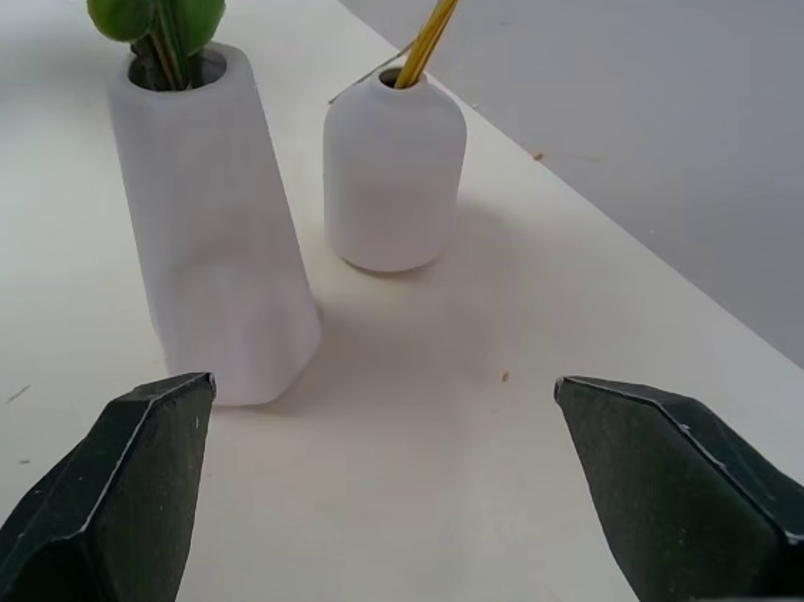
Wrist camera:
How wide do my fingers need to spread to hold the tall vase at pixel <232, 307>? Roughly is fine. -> 6 centimetres
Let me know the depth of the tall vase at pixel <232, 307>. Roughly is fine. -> 22 centimetres
